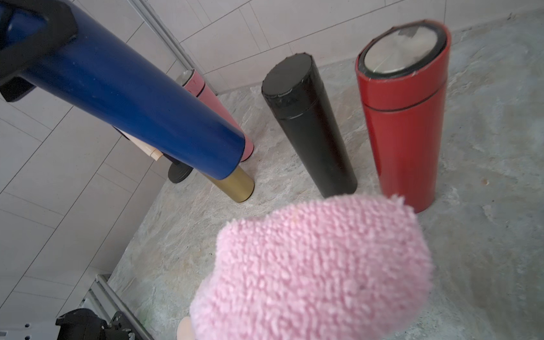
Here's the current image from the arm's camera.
Operator: Using depth, how far is the surface at 314,115 from the surface at 280,177, in cm? Number only.
Robot: 24.8
Operator: Using depth, how far is the surface at 250,105 from the surface at 197,254, in cm? Number only.
Robot: 46.3
Operator: Using depth, how far is the surface at 395,94 from the surface at 62,61, in cm? Number only.
Robot: 24.3
Operator: Tell me which of the surface at 250,105 and the surface at 197,254 sits nearer to the lens.
Robot: surface at 197,254
Operator: Estimate depth: the surface at 280,177. Measure in cm. Number only.
Robot: 49.2
Operator: In this picture, how far from the camera is the surface at 314,115, in cm? Number only.
Robot: 25.8
Operator: Let me know the depth of the surface at 62,61. Measure in cm. Number only.
Robot: 14.6
Operator: distance camera the surface at 29,269
Measure in cm. Number only.
Robot: 52.8
